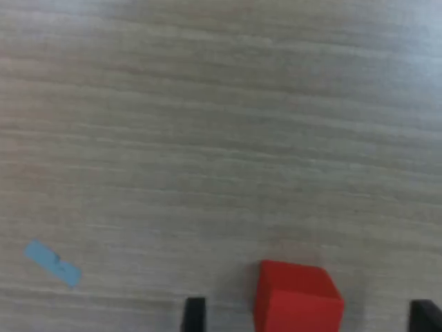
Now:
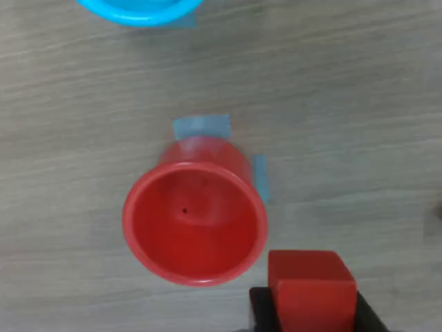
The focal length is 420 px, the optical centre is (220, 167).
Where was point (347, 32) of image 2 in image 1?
out of view
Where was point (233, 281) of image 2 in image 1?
out of view
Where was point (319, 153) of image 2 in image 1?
out of view
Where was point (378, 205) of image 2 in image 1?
out of view
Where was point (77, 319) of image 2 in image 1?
out of view
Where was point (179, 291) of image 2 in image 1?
out of view
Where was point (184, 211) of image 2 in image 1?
out of view
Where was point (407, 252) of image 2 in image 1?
out of view
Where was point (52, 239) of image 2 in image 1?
out of view
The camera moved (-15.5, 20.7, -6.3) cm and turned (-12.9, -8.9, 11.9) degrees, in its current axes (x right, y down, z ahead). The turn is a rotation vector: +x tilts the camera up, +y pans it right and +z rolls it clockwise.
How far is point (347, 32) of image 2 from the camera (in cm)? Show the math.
In image 1: out of view, so can't triangulate
Depth by eye ≈ 29.3 cm
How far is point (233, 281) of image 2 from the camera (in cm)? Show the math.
In image 1: out of view, so can't triangulate
Depth by eye ≈ 38.3 cm
